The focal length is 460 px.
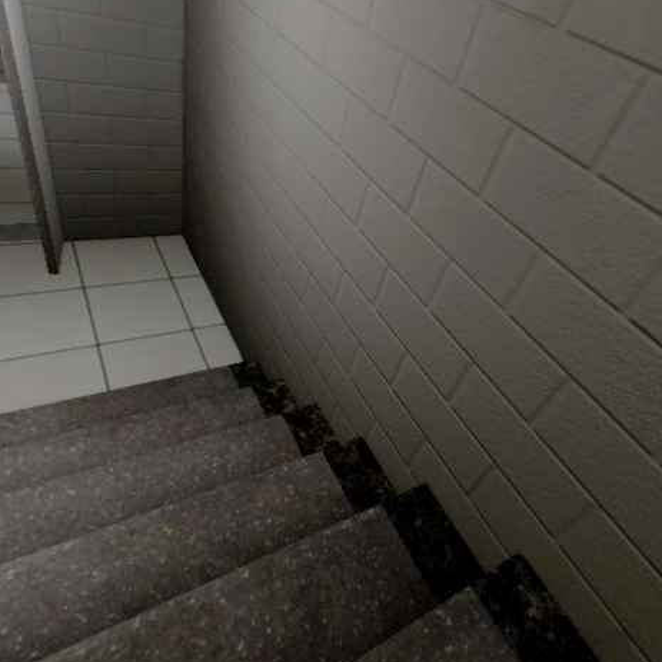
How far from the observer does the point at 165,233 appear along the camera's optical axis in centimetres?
345

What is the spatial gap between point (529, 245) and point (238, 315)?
200 centimetres

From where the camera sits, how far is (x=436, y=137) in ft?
3.57

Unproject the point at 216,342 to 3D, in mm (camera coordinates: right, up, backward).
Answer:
(-672, -68, -2803)

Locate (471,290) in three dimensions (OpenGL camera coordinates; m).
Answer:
(0.34, 0.10, -1.08)

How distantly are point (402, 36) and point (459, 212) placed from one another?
0.48 meters

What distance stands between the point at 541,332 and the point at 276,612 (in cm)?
85

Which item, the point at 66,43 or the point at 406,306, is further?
the point at 66,43

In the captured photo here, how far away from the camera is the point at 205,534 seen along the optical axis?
4.32 ft

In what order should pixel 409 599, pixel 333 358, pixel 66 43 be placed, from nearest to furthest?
pixel 409 599 < pixel 333 358 < pixel 66 43

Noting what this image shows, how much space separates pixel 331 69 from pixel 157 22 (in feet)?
5.54

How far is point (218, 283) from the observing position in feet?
9.60

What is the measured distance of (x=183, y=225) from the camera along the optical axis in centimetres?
343

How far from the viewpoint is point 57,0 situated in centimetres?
232

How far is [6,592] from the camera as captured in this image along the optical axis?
1.14m

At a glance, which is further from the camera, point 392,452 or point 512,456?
point 392,452

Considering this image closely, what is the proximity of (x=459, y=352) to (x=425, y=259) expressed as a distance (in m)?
0.26

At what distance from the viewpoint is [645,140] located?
69 centimetres

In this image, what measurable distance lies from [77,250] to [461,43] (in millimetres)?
2892

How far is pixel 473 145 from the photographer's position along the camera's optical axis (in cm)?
99

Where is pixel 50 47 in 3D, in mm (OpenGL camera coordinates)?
(-1416, 1445, -2439)

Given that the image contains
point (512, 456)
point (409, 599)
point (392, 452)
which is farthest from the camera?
point (392, 452)

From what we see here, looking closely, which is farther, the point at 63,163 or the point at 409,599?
the point at 63,163
